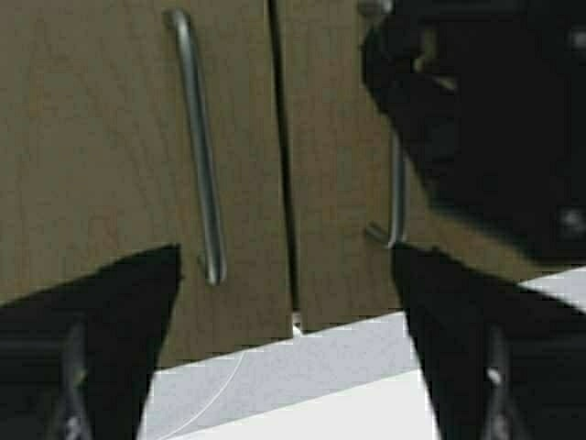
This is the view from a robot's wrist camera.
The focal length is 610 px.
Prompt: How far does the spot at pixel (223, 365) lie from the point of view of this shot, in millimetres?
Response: 635 mm.

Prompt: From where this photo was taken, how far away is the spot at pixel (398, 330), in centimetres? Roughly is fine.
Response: 69 cm.

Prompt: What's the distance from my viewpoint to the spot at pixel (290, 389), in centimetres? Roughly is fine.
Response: 67 cm.

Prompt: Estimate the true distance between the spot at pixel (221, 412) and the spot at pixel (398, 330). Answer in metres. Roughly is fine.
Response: 0.22 m.

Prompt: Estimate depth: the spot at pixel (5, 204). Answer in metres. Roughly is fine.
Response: 0.22 m.

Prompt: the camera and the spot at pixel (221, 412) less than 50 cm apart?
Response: No.

